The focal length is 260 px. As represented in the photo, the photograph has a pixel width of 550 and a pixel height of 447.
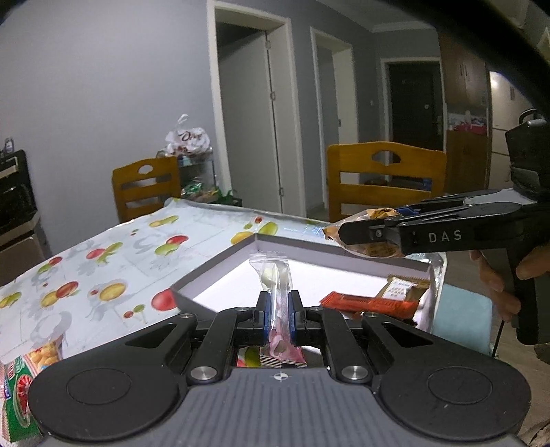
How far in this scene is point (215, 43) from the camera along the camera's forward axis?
1495 mm

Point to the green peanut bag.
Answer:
[21,382]

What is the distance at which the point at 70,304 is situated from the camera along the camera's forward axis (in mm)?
338

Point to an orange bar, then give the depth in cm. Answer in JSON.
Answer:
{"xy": [368, 304], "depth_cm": 27.7}

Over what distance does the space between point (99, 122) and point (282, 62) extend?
1811mm

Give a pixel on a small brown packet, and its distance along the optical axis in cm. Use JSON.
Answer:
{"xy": [402, 287], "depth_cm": 27.9}

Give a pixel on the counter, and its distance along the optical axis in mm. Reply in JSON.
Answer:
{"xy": [103, 261], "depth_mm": 482}

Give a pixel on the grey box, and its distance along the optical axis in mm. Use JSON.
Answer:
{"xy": [213, 272], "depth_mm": 379}

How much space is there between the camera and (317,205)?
292.5 cm

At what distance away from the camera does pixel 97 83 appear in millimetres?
1015

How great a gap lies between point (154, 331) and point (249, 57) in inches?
115.33

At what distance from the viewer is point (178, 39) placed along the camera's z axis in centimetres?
127.7

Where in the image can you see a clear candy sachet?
(275, 279)

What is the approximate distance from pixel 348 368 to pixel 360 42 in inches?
159.88

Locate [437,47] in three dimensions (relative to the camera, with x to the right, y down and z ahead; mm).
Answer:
(2272, -2718, 2441)

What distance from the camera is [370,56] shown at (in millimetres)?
3043

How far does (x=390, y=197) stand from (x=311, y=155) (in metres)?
1.93

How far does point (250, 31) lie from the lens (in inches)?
83.70

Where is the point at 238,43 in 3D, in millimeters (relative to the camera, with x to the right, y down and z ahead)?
(-472, -2112, 2237)

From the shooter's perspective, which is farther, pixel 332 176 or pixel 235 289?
pixel 332 176

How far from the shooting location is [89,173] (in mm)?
1151

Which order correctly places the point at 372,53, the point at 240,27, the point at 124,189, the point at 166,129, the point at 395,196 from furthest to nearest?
1. the point at 372,53
2. the point at 240,27
3. the point at 166,129
4. the point at 124,189
5. the point at 395,196

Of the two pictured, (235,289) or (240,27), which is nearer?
(235,289)
